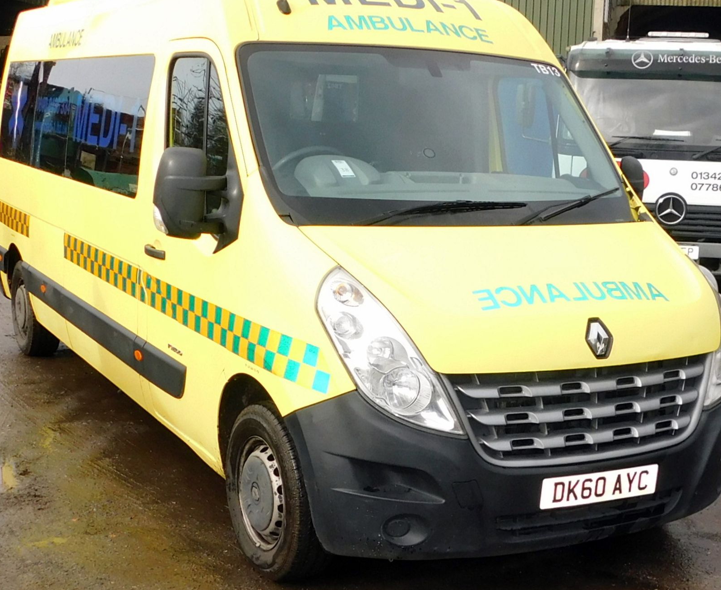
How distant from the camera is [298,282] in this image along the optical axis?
3.58 m

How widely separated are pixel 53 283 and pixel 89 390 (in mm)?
747

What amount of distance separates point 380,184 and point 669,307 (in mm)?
1189

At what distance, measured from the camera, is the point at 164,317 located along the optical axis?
4.59m

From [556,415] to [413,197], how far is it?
1.06 meters

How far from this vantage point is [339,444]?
339 centimetres

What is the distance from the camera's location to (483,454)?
3.38 metres

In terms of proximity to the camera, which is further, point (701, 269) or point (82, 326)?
point (82, 326)

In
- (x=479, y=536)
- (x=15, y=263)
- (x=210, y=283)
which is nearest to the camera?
(x=479, y=536)

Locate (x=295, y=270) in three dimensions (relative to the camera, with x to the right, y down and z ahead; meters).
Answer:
(-0.22, -0.08, 3.61)

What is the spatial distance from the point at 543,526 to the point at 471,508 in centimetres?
30

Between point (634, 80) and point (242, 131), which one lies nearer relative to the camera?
point (242, 131)

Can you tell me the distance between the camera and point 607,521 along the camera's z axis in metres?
3.64

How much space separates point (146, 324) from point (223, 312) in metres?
0.91

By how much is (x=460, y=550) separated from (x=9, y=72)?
566cm

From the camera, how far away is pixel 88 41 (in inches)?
234

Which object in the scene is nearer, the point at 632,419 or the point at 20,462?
the point at 632,419

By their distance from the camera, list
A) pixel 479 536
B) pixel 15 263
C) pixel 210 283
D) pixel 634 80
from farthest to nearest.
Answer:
1. pixel 634 80
2. pixel 15 263
3. pixel 210 283
4. pixel 479 536

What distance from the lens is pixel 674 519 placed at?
3.81m

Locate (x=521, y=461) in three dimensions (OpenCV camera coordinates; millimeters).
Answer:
(527, 546, 3417)

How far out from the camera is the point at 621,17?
29353 mm

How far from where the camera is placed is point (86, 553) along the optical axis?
4190 millimetres

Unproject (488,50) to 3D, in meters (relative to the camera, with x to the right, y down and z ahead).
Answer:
(0.59, -1.12, 4.75)
